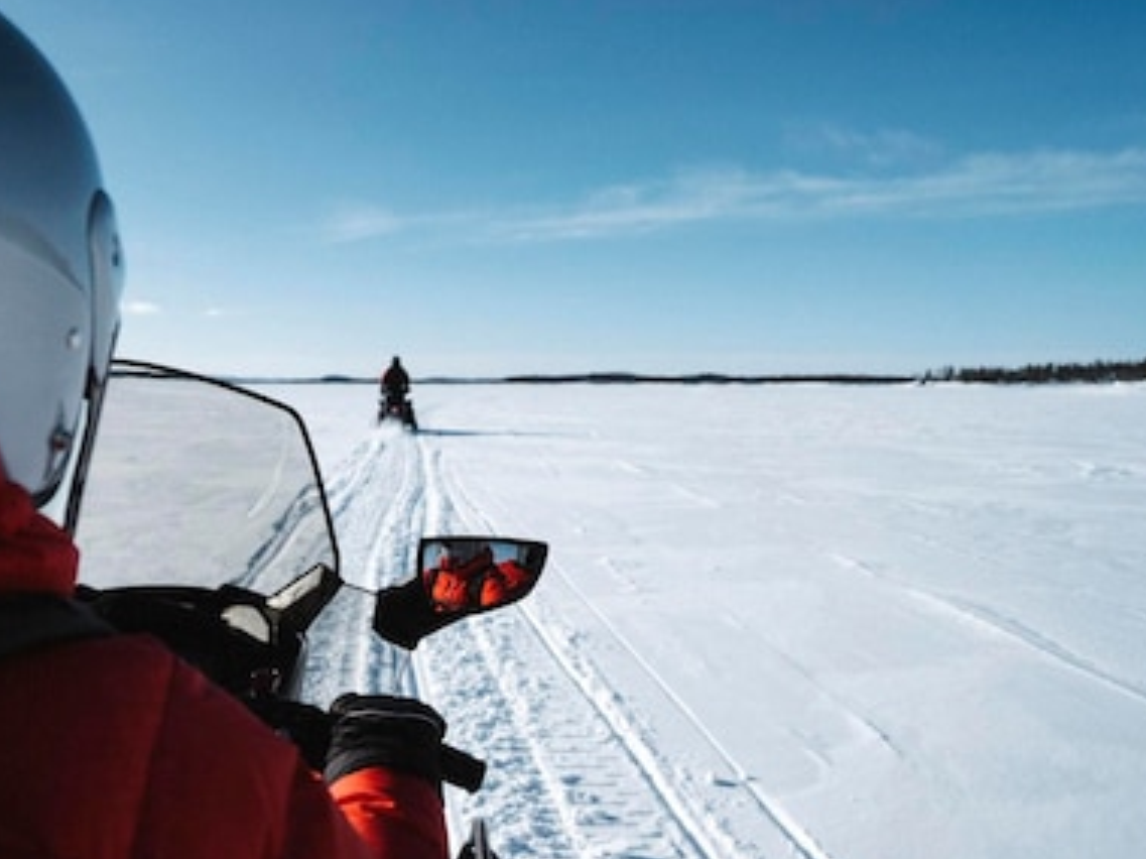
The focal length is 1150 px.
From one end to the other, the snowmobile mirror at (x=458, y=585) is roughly 161 millimeters.
